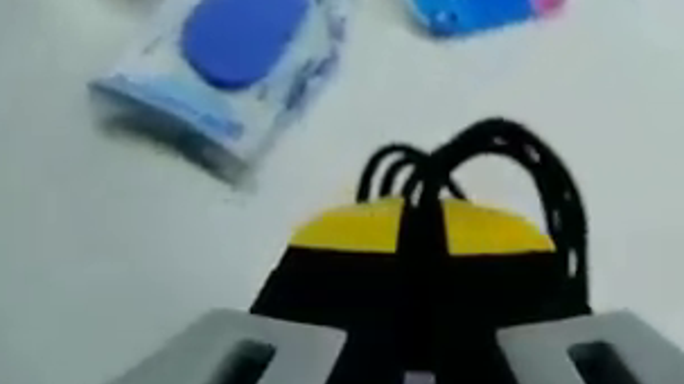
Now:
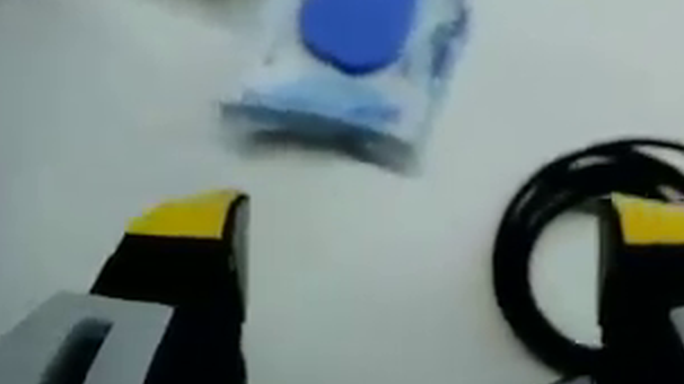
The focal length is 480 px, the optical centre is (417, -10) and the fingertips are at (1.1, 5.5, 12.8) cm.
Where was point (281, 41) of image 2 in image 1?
[162, 38]
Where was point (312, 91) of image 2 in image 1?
[173, 90]
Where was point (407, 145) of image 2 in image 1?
[242, 162]
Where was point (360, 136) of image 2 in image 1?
[200, 142]
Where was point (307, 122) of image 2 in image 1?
[158, 116]
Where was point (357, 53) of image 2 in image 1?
[224, 67]
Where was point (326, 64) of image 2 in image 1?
[193, 69]
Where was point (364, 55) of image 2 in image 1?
[230, 71]
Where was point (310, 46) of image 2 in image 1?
[185, 50]
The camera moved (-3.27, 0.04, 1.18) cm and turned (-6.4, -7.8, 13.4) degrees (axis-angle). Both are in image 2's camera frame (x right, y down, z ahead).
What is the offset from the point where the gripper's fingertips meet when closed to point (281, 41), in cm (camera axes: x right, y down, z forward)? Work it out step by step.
Match in image 1: (162, 38)
Lens distortion: too large to triangulate
Depth by eye ≈ 28.8 cm
Right of the camera ≈ -8.5 cm
Down from the camera ≈ 3.2 cm
Offset = (right, down, depth) - fingertips = (-8.5, 3.2, 28.8) - (1.1, 5.5, 12.8) = (-9.6, -2.3, 16.0) cm
Between the fingers? no
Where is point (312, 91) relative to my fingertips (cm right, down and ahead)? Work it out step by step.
Match in image 1: (173, 90)
Lens distortion: too large to triangulate
Depth by eye ≈ 25.1 cm
Right of the camera ≈ -5.7 cm
Down from the camera ≈ 5.5 cm
Offset = (right, down, depth) - fingertips = (-5.7, 5.5, 25.1) - (1.1, 5.5, 12.8) = (-6.8, 0.0, 12.3) cm
Between the fingers? no
